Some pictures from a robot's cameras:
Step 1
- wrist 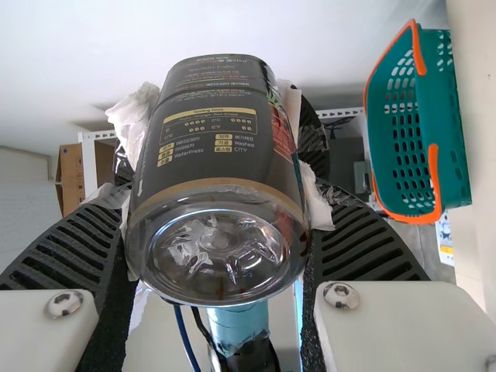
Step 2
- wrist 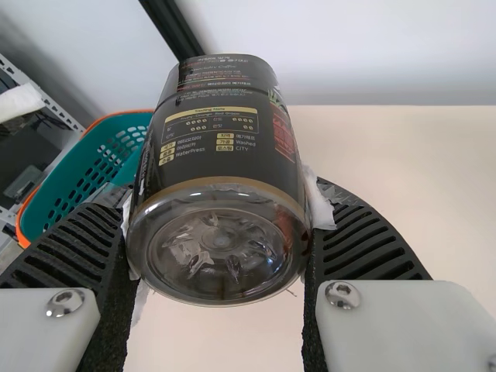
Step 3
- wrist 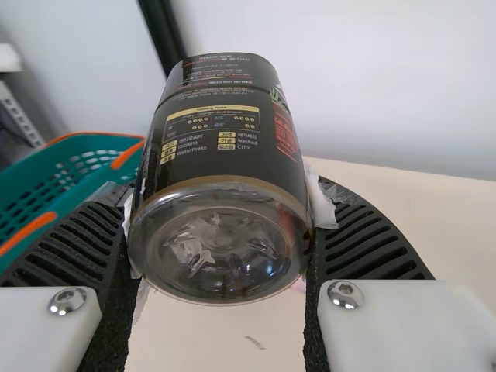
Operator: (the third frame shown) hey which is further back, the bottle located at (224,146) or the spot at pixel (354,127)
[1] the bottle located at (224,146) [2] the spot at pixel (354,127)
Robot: 2
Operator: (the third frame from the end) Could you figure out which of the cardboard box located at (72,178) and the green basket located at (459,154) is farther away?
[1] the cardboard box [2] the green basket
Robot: 1
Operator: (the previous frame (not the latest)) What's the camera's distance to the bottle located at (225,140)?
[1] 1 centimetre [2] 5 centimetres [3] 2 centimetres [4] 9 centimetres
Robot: 4
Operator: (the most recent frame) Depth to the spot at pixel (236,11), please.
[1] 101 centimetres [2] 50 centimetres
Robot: 2
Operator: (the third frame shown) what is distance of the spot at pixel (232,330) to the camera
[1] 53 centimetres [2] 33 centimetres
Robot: 2
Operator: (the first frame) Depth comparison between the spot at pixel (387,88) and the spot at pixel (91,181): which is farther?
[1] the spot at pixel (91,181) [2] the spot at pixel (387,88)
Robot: 1
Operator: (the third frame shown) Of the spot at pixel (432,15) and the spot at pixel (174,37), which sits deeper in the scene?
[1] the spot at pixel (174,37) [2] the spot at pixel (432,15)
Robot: 1
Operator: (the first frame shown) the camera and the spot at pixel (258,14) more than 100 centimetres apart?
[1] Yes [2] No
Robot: 2
